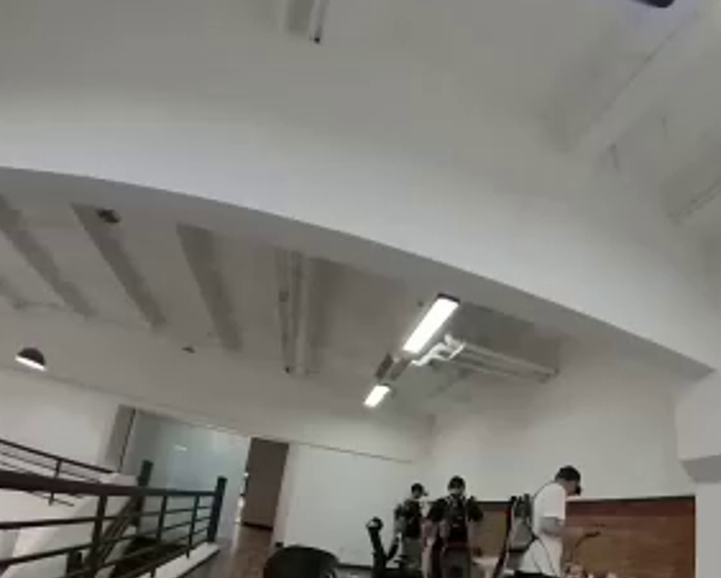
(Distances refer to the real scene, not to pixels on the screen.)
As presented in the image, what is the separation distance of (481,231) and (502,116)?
2.858ft

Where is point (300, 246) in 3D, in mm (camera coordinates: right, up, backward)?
(-229, 164, -1538)

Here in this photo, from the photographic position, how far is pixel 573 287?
1.538 m

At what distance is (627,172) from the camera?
2.056m

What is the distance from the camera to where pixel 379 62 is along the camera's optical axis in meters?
2.014

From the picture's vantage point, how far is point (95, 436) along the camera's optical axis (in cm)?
526.3

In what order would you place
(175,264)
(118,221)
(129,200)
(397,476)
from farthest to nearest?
(397,476), (175,264), (118,221), (129,200)

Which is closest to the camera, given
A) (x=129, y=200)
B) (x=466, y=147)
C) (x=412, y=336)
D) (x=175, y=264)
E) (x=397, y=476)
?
(x=129, y=200)

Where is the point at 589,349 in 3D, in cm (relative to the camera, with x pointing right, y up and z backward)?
(201.3, -44.7, -302.8)

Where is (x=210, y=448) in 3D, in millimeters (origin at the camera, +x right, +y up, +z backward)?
(-2297, -2241, -5308)

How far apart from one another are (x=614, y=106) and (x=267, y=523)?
5.768 metres

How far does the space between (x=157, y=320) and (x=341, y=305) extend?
3.171 m

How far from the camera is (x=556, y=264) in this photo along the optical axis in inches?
62.02

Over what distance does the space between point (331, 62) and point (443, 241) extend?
1.149 m

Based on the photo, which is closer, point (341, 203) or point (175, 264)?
point (341, 203)

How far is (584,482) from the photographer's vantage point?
245.8 centimetres

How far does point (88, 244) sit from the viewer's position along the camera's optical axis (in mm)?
4244

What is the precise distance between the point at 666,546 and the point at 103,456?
6992mm

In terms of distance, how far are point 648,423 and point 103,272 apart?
599.5 centimetres

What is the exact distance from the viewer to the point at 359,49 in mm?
2009

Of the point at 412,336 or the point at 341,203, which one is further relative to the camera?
the point at 412,336

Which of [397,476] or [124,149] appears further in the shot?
[397,476]

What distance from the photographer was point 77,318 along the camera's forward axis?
19.049 ft
